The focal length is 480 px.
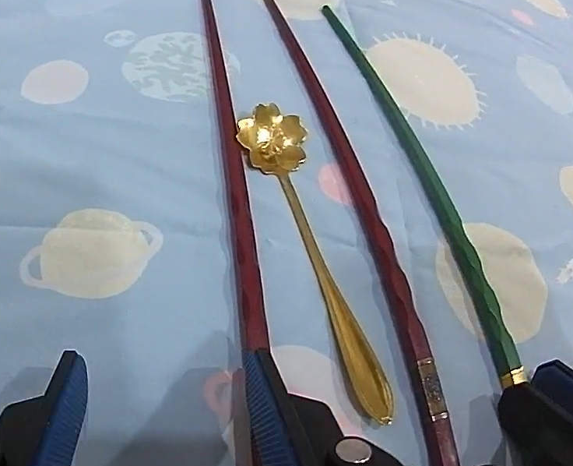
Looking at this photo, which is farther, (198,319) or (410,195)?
(410,195)

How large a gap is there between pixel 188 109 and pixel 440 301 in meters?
0.121

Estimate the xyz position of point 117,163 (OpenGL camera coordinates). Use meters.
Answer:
(-0.060, 0.026, -0.164)

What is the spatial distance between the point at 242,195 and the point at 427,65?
137 mm

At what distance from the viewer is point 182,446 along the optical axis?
0.120 meters

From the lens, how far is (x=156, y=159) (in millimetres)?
169

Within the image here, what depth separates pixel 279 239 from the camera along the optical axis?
6.35 inches

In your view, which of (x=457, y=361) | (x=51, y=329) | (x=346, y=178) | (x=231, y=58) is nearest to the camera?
(x=51, y=329)

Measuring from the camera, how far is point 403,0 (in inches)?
10.61

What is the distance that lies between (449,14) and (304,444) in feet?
0.916

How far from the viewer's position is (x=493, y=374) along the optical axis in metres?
0.152

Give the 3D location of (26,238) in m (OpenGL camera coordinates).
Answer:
(-0.085, -0.002, -0.140)

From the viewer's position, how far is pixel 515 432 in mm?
138

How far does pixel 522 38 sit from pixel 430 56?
0.344 ft

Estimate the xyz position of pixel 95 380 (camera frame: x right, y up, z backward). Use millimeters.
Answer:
(-53, -42, -123)

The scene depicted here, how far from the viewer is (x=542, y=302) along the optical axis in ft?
0.567

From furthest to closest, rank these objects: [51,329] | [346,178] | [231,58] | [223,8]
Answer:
[223,8] > [231,58] > [346,178] > [51,329]

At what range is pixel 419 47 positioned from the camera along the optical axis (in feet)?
0.797

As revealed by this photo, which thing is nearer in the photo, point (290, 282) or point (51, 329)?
point (51, 329)

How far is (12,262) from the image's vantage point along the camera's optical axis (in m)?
0.135

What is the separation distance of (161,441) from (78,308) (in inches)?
1.87

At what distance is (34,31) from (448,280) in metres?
0.216

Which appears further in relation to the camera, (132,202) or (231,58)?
(231,58)
